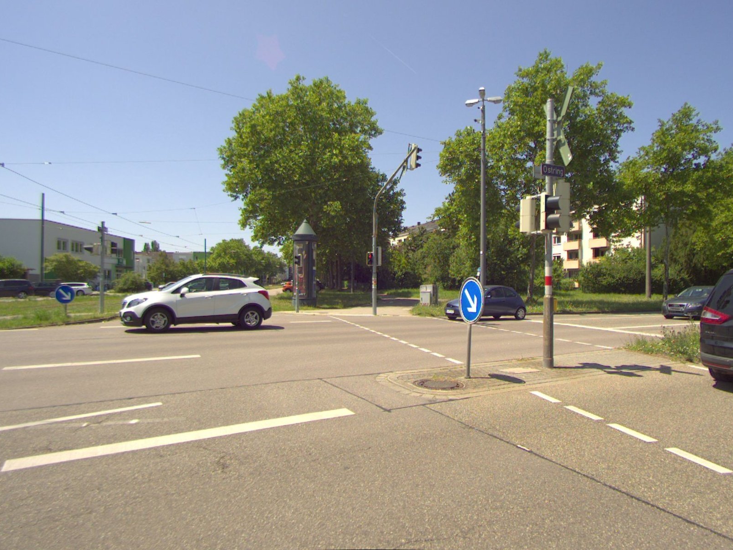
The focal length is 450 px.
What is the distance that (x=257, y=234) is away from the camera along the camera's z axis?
39754 mm

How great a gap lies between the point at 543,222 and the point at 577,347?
2.89m

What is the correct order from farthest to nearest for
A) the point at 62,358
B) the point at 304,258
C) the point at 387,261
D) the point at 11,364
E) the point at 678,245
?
the point at 387,261, the point at 678,245, the point at 304,258, the point at 62,358, the point at 11,364

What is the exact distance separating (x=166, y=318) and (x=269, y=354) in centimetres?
582

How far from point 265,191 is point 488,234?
88.1ft

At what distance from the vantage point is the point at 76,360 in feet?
24.6

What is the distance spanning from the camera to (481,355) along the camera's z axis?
26.2ft

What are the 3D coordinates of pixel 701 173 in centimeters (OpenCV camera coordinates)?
(2213, -647, 2939)

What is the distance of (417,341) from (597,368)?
3.85 meters

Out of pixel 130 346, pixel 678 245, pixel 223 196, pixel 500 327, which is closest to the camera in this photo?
pixel 130 346

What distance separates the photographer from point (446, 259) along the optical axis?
159ft

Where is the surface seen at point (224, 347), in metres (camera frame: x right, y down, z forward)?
(-2.82, 1.38, 9.06)

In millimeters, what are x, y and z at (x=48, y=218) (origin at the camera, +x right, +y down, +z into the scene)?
(-43919, -7472, 63408)

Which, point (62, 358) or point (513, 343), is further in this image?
point (513, 343)

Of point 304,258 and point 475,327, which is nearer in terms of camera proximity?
point 475,327

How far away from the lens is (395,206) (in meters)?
36.6

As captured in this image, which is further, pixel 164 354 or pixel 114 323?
pixel 114 323

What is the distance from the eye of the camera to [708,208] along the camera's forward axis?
107 feet

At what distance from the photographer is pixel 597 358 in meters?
7.89

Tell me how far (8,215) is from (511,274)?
64.3m

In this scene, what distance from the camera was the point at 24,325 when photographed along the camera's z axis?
1292 cm

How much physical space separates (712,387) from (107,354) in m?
9.47

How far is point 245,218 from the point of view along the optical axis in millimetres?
38347
